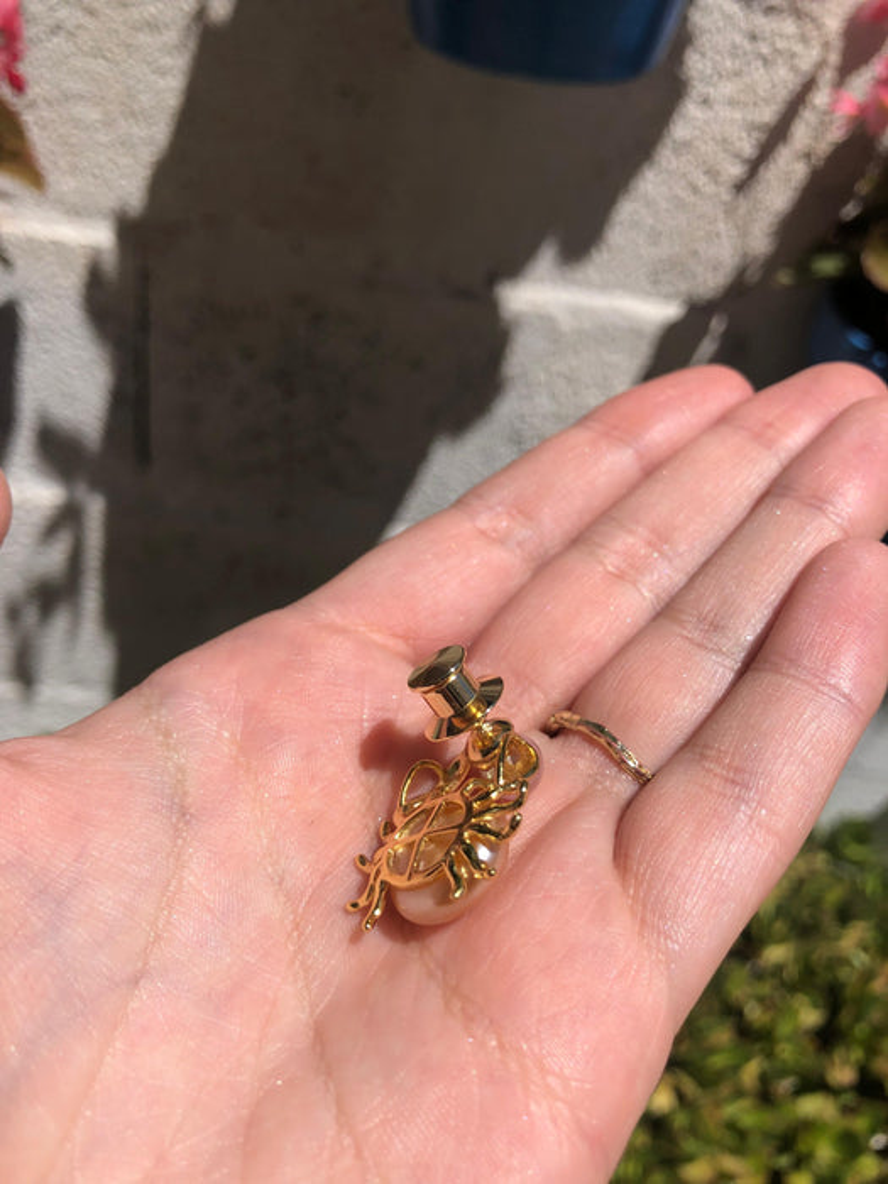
the gold jewelry at (449,802) depth = 18.5 centimetres
the white pearl at (438,892) to the gold jewelry at (449,802) dist = 1.6 centimetres
the gold ring band camera distance = 18.6 centimetres
